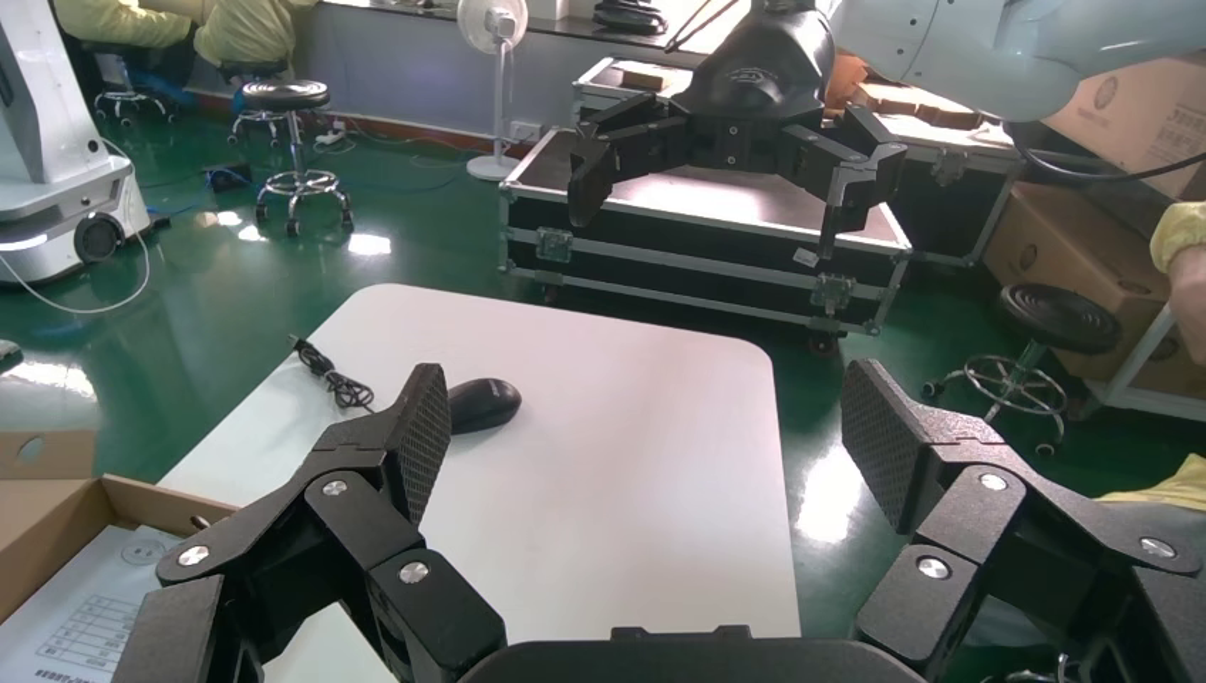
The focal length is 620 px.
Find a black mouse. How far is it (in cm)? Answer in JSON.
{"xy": [484, 404], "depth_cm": 64.1}
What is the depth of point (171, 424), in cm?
161.7
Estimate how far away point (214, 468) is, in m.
0.578
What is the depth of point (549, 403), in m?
0.686
